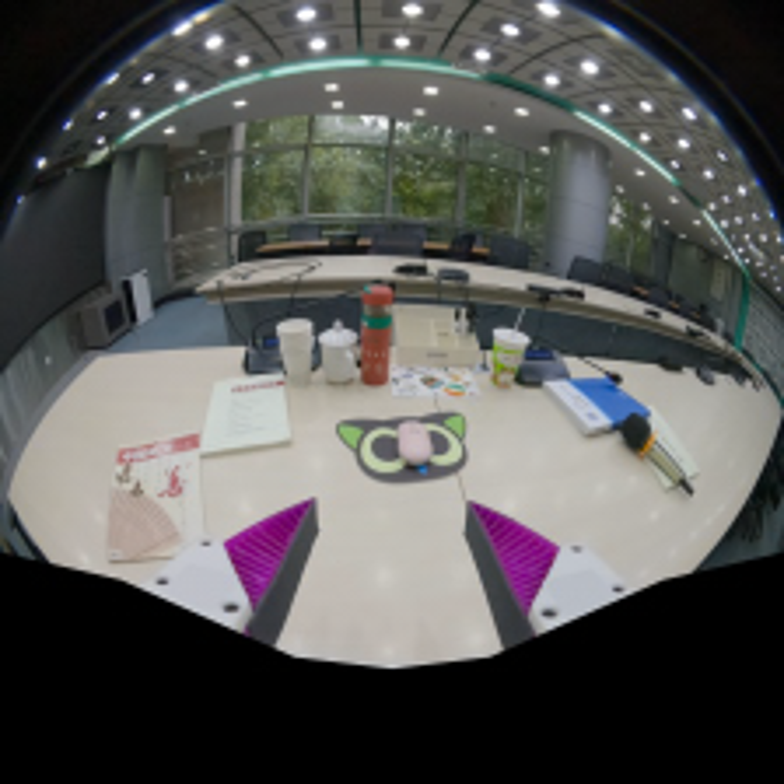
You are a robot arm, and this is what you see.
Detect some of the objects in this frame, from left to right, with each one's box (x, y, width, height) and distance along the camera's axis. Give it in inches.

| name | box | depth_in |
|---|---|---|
| white paper booklet | [200, 374, 90, 81] | 22.9 |
| white lidded mug | [276, 318, 39, 67] | 24.4 |
| white lidded mug | [318, 322, 39, 63] | 25.2 |
| cat-shaped mouse pad | [336, 413, 133, 70] | 21.5 |
| red bottle | [360, 284, 32, 101] | 25.2 |
| beige box | [392, 304, 91, 64] | 32.2 |
| sticker sheet | [392, 364, 88, 35] | 29.0 |
| pink computer mouse | [399, 420, 35, 46] | 20.1 |
| white paper cup | [490, 329, 38, 59] | 25.7 |

